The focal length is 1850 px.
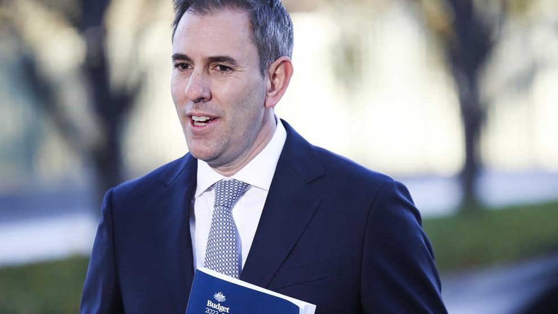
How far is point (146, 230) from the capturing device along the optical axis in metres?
5.37

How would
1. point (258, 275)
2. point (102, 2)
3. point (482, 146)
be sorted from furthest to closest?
point (482, 146), point (102, 2), point (258, 275)

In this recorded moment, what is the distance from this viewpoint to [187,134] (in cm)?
500

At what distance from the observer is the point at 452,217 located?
23.1m

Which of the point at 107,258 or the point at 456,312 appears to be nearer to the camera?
the point at 107,258

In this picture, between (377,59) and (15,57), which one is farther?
(377,59)

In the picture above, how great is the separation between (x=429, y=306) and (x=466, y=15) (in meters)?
19.1

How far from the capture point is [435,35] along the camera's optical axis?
24.9m

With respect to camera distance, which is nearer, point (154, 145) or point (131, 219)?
point (131, 219)

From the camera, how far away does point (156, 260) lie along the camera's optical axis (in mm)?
5205

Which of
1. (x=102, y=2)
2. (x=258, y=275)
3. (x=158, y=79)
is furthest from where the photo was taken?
(x=158, y=79)

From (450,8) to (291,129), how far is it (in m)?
18.7

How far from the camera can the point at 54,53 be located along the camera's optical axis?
60.6 ft

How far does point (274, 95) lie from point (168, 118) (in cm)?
2849

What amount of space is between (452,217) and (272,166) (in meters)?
17.9

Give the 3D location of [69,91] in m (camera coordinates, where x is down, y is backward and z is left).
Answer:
(-0.79, -22.10, 2.51)

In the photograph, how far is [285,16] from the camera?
5353mm

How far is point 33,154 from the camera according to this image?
1273 inches

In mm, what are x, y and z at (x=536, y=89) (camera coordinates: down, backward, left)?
(-1368, -37552, -5235)

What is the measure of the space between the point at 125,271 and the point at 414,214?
0.85 m

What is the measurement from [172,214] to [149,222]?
96 millimetres

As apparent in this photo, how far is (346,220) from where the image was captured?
194 inches

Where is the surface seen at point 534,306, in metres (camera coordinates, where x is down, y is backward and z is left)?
(1.35, -16.66, -2.31)
